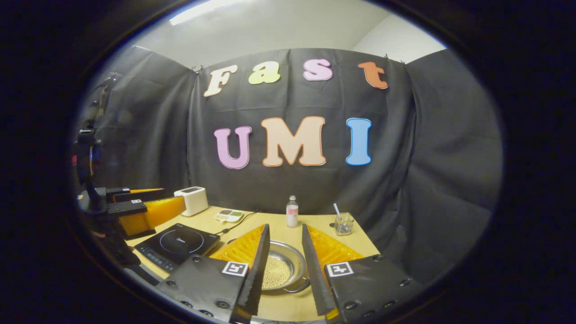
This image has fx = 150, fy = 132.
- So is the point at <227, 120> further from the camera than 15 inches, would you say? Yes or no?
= yes
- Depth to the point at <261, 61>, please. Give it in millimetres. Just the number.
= 809
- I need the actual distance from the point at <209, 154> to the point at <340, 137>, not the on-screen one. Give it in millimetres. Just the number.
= 886
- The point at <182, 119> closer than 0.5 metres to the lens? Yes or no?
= no
